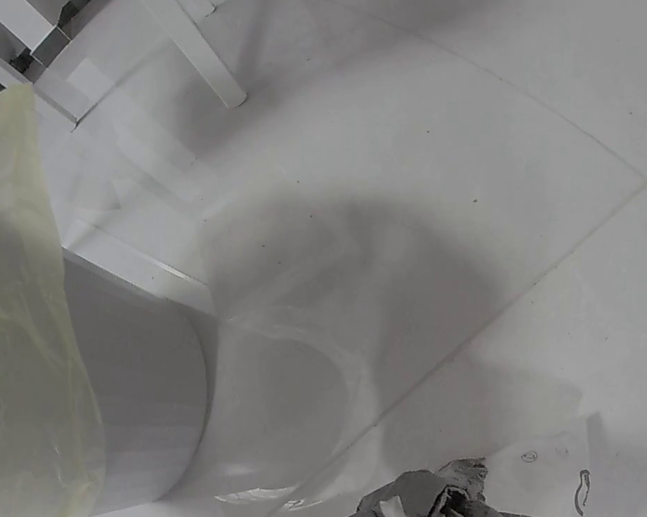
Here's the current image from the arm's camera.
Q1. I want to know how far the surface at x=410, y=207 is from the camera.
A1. 27.8cm

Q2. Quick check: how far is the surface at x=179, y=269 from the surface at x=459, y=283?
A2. 26.0cm

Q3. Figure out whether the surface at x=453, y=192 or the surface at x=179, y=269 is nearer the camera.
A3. the surface at x=453, y=192

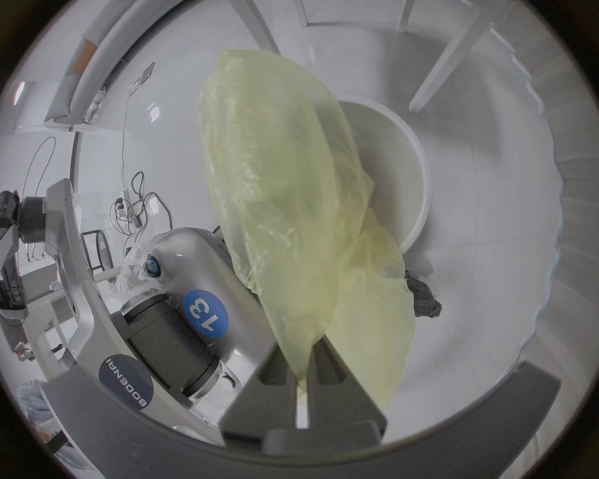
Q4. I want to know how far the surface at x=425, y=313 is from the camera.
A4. 25.0cm

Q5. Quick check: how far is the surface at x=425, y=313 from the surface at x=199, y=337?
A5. 44.9cm

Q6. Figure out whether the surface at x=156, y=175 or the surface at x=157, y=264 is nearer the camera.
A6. the surface at x=157, y=264

